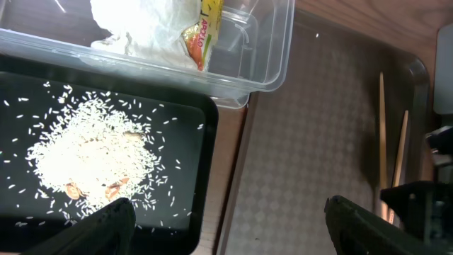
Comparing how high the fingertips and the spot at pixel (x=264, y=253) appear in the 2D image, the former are higher.
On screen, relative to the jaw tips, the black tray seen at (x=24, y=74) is higher.
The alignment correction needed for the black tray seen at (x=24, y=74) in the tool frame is 0.236 metres left and 0.012 metres up.
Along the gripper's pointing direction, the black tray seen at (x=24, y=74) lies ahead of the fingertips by 0.193 metres.
